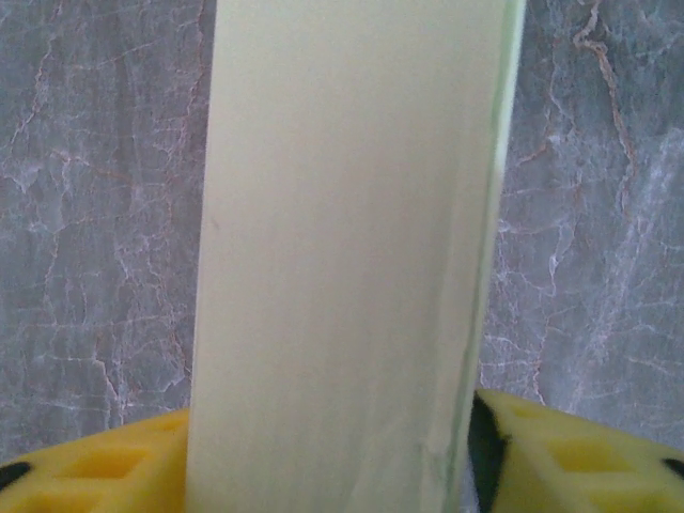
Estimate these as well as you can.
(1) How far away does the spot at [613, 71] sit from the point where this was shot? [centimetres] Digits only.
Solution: 14.2
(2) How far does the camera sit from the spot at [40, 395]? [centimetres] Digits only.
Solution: 18.5
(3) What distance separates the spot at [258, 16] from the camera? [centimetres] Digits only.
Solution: 6.2
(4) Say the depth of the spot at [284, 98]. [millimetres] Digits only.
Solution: 62
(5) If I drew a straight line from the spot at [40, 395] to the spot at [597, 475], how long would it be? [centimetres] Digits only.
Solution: 21.4
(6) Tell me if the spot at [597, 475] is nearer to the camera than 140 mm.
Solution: Yes.
